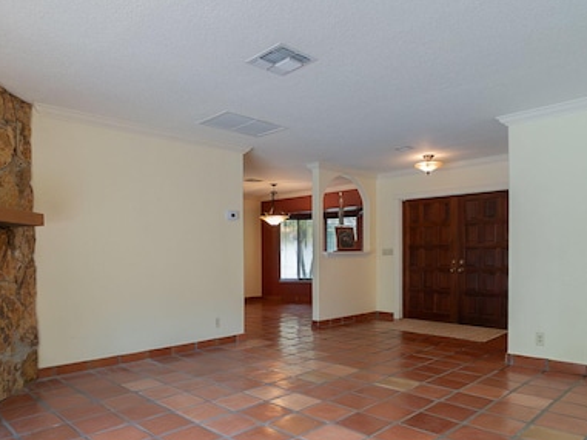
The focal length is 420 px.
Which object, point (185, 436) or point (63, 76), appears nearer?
point (185, 436)

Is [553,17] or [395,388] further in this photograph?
[395,388]

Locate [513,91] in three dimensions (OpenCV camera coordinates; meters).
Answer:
(1.84, -1.06, 3.71)

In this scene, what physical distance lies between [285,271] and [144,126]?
5839 mm

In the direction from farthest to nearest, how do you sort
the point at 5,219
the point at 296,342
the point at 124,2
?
the point at 296,342 > the point at 5,219 > the point at 124,2

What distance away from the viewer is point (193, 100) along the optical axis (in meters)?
3.73

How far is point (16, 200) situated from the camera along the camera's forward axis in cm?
343

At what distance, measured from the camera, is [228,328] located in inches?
206

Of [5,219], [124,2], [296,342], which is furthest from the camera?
[296,342]

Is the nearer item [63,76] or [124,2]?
[124,2]

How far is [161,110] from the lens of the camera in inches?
156

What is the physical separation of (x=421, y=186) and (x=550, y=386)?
13.0ft

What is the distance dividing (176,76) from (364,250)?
15.8ft

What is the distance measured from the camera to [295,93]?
3.61 metres

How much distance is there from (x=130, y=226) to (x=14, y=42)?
6.82 ft

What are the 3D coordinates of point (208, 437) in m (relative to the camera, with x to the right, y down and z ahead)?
(-0.54, 1.38, 2.48)

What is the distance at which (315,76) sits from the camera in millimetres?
3283

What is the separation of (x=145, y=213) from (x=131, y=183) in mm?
340

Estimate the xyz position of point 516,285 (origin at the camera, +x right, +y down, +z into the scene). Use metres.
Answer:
(2.27, 0.69, 4.31)

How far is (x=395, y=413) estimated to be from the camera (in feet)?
9.48

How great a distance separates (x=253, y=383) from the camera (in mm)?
3544

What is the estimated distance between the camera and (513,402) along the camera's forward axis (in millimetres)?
3151

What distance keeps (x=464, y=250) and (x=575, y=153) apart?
9.14 feet
